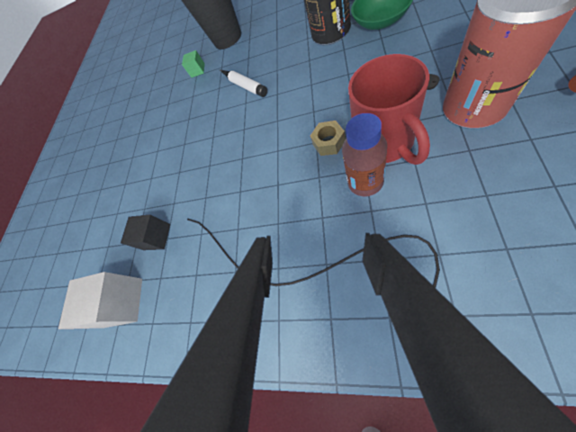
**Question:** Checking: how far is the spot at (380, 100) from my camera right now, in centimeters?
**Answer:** 30.1 centimeters from the camera.

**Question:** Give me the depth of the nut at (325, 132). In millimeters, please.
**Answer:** Its depth is about 336 millimeters.

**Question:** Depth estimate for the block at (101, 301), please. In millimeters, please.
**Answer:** The depth is 286 millimeters.

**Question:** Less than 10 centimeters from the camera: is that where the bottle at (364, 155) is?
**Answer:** No.

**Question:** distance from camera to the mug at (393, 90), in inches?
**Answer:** Depth: 11.2 inches.

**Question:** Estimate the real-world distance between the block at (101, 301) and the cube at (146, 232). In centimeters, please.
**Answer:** Estimated: 9.2 centimeters.

